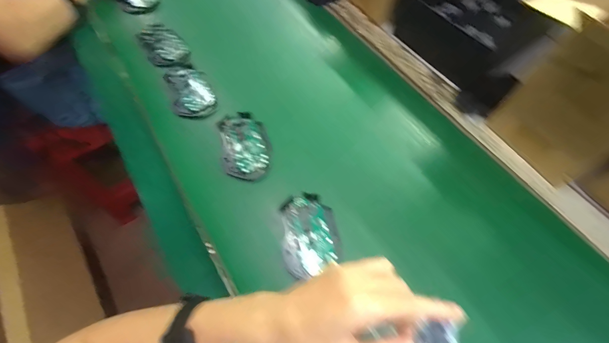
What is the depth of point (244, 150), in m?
0.439
